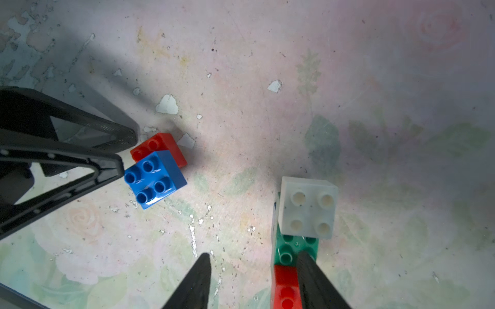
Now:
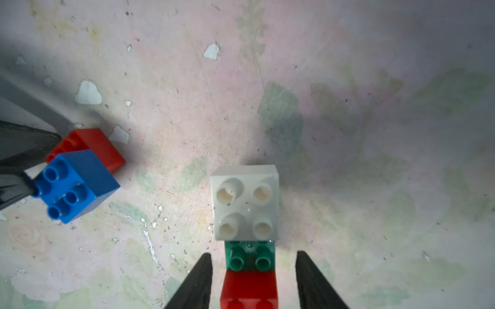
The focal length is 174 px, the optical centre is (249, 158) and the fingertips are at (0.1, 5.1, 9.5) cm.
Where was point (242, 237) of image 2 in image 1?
[305, 233]
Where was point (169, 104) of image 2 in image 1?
[233, 122]
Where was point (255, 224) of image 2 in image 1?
[318, 223]
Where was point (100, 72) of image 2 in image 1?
[182, 90]
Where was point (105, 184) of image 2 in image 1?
[179, 180]
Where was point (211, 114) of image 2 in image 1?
[266, 133]
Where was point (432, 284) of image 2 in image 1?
[439, 304]
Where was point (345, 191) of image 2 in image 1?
[370, 210]
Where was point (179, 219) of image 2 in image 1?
[224, 219]
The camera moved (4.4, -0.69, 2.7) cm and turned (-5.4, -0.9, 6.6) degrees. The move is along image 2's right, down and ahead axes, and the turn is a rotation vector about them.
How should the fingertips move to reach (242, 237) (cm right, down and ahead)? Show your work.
Same point in image 1: (305, 233)
Lens distortion: small
Corrected for the turn = (305, 233) rotated by (5.4, 0.9, -6.6) degrees = (313, 208)
Disparity in x = 313 − 242 = 71 px
Pixels from centre = 313 − 249 = 64 px
Depth = (focal length × move right − pixels from centre × move ahead) ÷ disparity = (174 × 4.4 − 64 × 2.7) ÷ 71 = (765.6 − 172.8) ÷ 71 = 592.8 ÷ 71 = 8.3 cm
Right of the camera ≈ -0.3 cm
Down from the camera ≈ 3.5 cm
Offset = (right, down, depth) − fingertips = (-0.3, 3.5, 8.3) − (0.1, 5.1, 9.5) = (-0.4, -1.6, -1.2) cm
Between the fingers? no
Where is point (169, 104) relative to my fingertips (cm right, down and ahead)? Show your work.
Same point in image 1: (233, 122)
Lens distortion: small
Corrected for the turn = (233, 122) rotated by (5.4, 0.9, -6.6) degrees = (230, 107)
Disparity in x = 230 − 169 = 61 px
Pixels from centre = 230 − 249 = -19 px
Depth = (focal length × move right − pixels from centre × move ahead) ÷ disparity = (174 × 4.4 − (-19) × 2.7) ÷ 61 = (765.6 − (-51.3)) ÷ 61 = 816.9 ÷ 61 = 13.4 cm
Right of the camera ≈ -6.2 cm
Down from the camera ≈ -3.9 cm
Offset = (right, down, depth) − fingertips = (-6.2, -3.9, 13.4) − (0.1, 5.1, 9.5) = (-6.3, -9.0, 3.9) cm
Between the fingers? no
